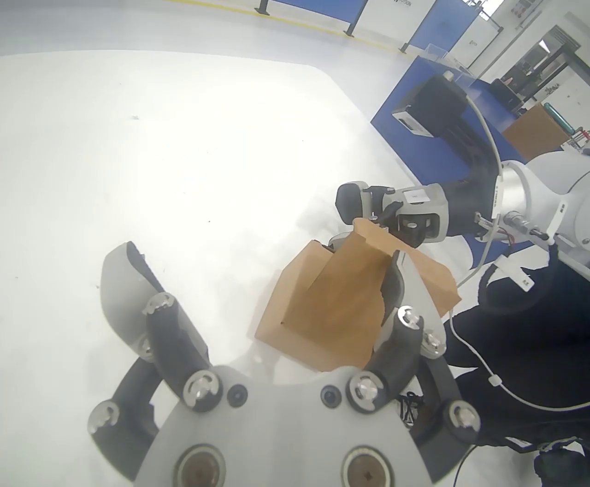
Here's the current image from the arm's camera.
I need to know if the carton @ (323, 305) is closer than 32 centimetres to the camera. Answer in JSON.
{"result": true}
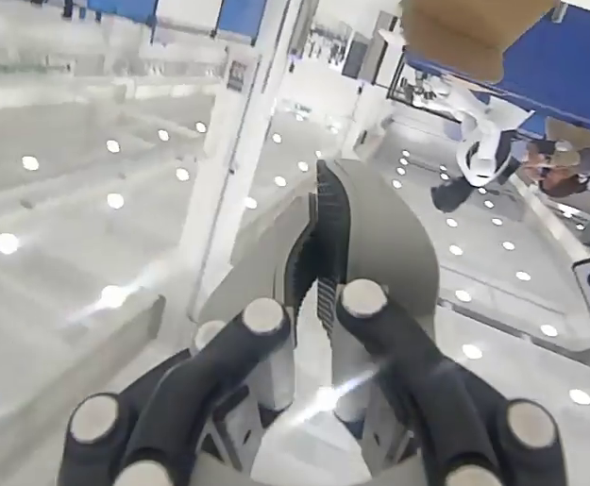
I need to know if point (60, 278) is closer than 700 centimetres to the camera. Answer in JSON.
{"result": true}
